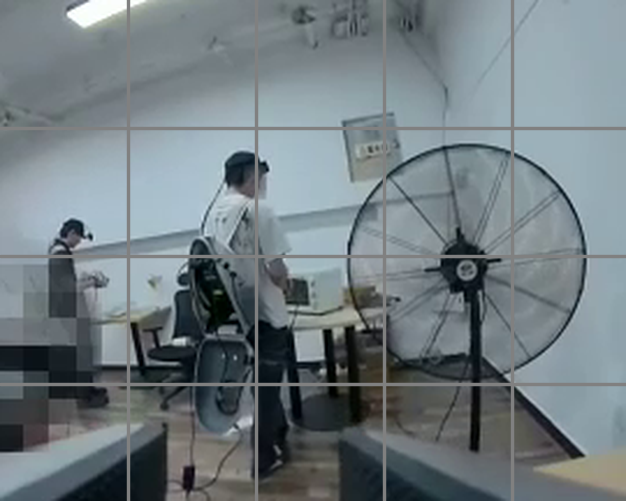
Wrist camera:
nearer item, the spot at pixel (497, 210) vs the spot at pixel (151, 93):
The spot at pixel (497, 210)
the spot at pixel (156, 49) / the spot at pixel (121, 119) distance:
0.87 metres
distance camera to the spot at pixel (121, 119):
3.31 metres
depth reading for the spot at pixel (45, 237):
3.46 metres
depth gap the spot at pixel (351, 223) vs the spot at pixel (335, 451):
1.38 metres
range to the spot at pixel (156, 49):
2.93 metres
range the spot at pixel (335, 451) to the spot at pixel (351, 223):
1.99 metres
